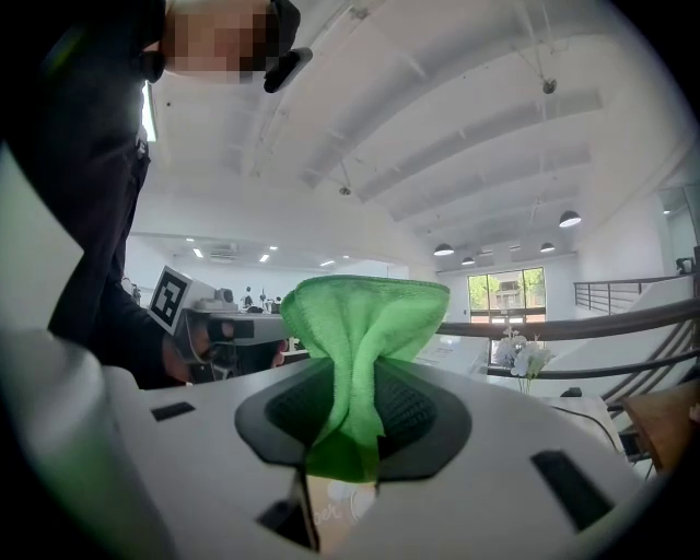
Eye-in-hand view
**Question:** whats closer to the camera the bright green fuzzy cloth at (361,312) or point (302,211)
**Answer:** the bright green fuzzy cloth at (361,312)

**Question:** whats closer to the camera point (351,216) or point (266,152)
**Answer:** point (266,152)

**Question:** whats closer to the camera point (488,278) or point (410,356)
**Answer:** point (410,356)

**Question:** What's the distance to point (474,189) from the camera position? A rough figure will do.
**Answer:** 3.1 metres

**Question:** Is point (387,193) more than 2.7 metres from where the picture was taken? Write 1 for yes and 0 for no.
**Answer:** 1

